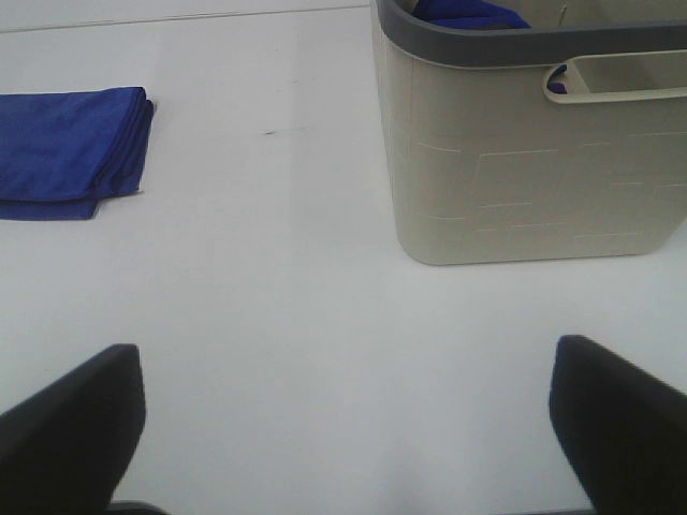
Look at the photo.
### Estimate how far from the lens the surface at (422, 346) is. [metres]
About 0.391 m

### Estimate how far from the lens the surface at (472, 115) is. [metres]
About 0.300 m

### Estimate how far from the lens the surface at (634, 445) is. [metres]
About 0.092 m

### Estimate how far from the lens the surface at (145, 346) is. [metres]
About 0.398 m

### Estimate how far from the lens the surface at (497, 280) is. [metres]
About 0.425 m

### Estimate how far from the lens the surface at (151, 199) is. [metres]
About 0.492 m

